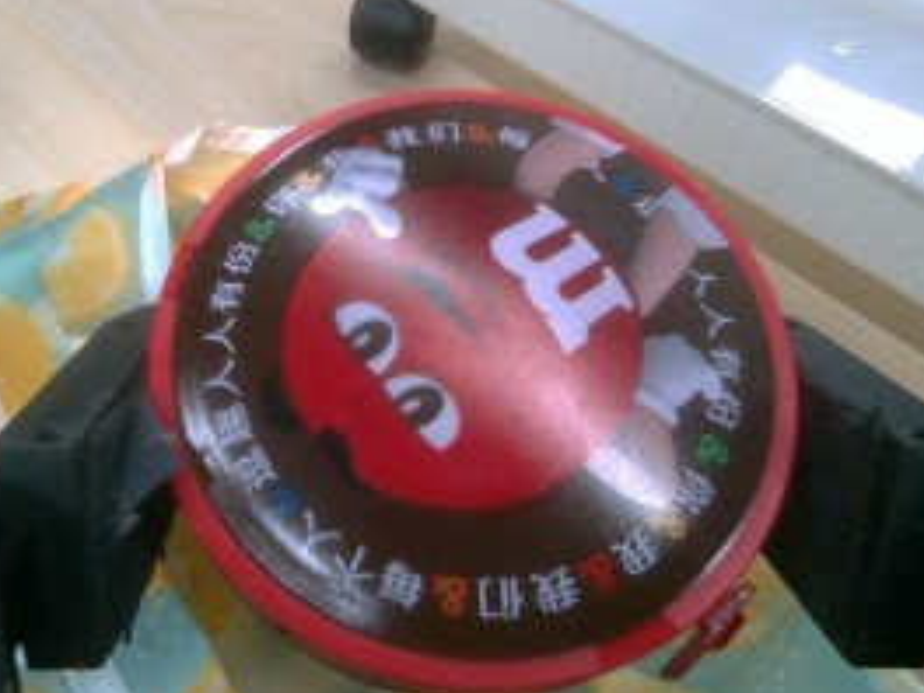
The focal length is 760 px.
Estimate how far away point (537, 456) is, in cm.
7.4
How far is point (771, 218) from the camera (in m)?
0.294
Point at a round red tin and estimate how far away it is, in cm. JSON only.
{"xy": [474, 393], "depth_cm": 7.7}
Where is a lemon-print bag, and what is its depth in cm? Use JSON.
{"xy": [57, 278], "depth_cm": 18.6}
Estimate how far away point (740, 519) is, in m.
0.071
